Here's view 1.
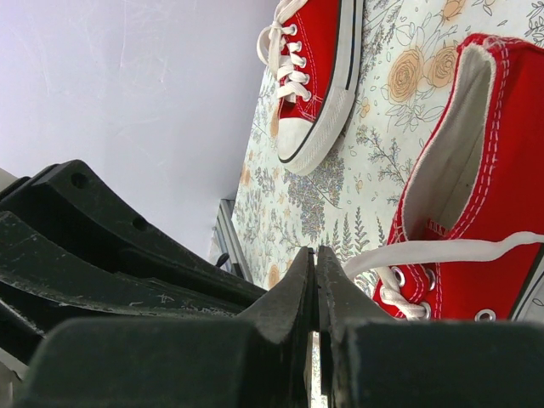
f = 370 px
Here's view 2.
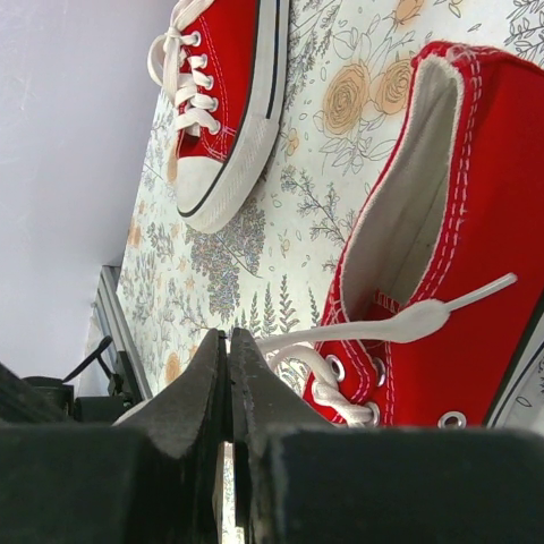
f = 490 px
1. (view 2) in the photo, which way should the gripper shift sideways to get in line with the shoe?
right
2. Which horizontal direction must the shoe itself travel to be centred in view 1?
left
